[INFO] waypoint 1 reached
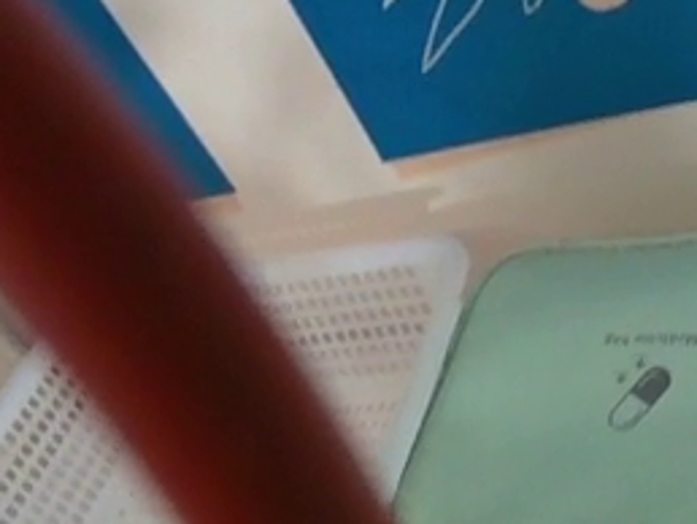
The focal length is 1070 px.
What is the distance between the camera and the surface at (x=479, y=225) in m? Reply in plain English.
Around 0.734 metres.
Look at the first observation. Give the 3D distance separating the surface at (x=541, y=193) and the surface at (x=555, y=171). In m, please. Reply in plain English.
I'd say 0.022 metres.
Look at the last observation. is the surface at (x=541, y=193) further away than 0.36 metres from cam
Yep
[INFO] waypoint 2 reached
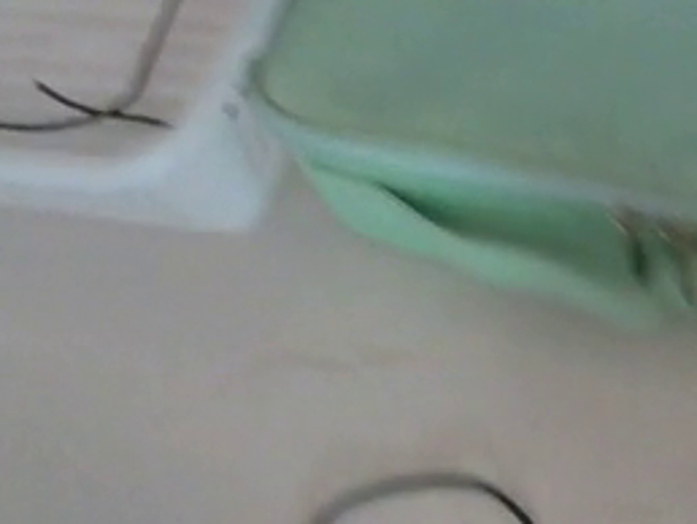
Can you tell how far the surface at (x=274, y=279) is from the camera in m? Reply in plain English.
0.471 metres.
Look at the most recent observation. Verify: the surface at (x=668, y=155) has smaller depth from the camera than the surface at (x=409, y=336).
Yep
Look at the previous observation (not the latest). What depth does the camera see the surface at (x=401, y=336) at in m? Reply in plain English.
Its depth is about 0.721 metres.
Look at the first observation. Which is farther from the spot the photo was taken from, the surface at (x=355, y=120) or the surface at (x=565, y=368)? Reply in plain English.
The surface at (x=355, y=120) sits farther back.
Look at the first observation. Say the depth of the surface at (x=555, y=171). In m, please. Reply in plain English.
Approximately 0.679 metres.
